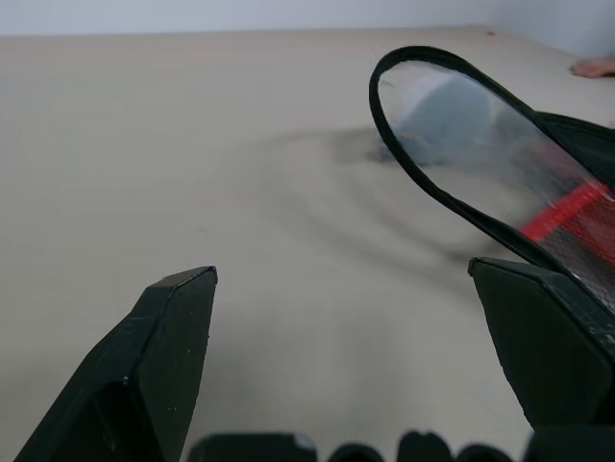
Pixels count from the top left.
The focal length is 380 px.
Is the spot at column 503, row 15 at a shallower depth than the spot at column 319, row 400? Nope.
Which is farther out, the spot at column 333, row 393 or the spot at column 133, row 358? The spot at column 333, row 393.
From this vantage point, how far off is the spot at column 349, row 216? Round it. 22 cm.
